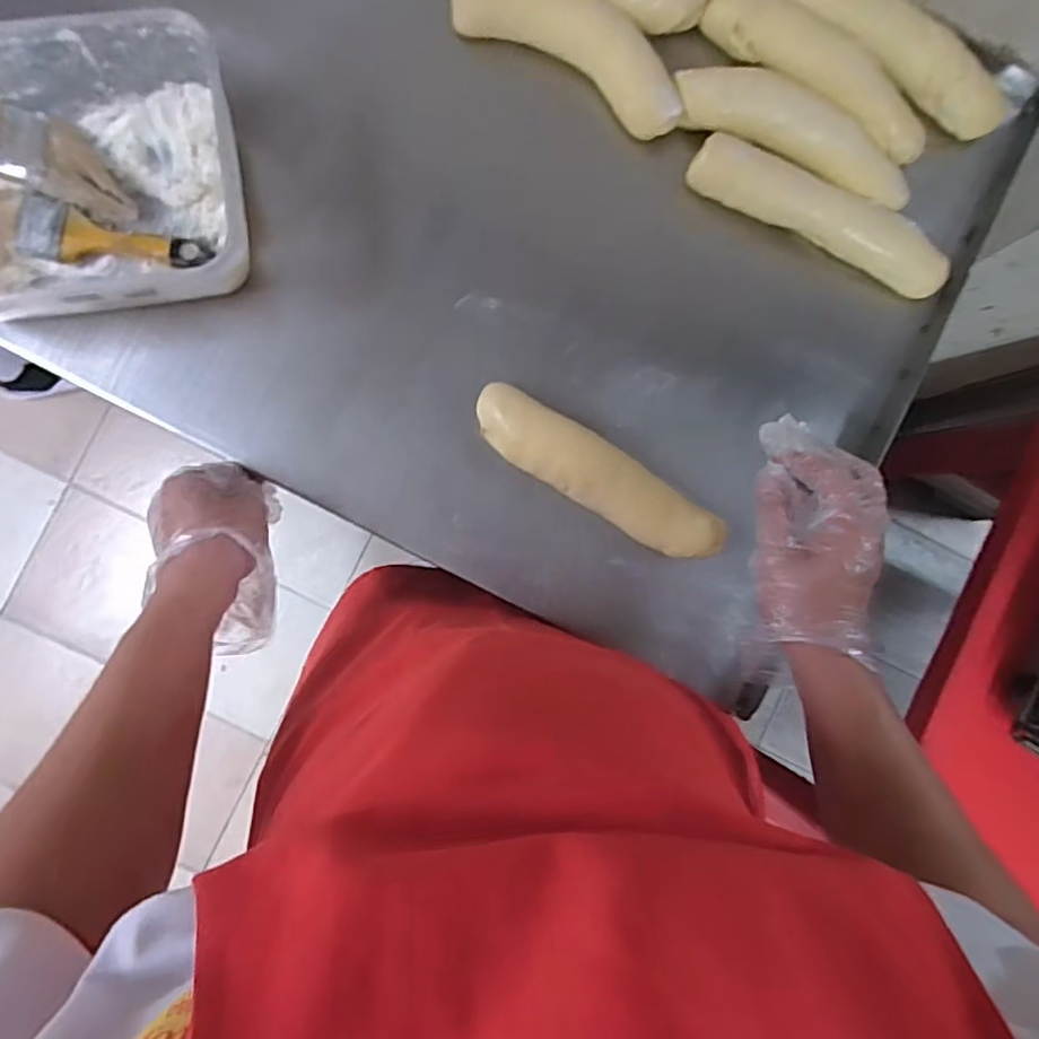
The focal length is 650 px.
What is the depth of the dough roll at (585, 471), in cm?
53.5
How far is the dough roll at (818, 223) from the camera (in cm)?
55.5
